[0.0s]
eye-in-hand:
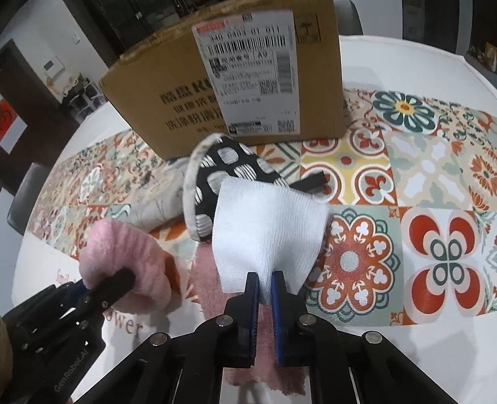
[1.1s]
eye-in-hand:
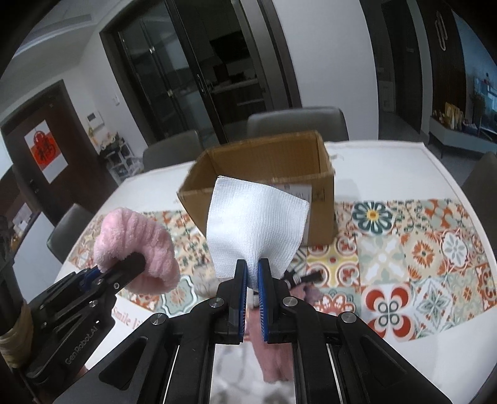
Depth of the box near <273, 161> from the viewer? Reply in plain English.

Approximately 37.2 centimeters.

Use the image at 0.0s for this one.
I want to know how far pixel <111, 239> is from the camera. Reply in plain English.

Its depth is about 13.1 centimeters.

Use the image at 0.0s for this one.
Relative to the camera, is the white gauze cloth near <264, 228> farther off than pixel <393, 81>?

No.

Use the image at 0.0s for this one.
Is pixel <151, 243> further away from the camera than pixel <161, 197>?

No.

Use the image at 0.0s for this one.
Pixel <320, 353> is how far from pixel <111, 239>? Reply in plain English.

Close to 14.6 centimeters.

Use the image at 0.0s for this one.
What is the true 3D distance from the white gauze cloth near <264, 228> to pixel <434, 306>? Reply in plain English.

Roughly 14.5 centimeters in a straight line.

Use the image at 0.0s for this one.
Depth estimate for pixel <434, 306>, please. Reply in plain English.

Maybe 10.2 centimeters.

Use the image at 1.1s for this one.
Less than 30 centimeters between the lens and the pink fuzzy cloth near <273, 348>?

Yes.

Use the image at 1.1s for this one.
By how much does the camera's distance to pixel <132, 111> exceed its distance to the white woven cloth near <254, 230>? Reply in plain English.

It's 132.1 centimeters farther away.

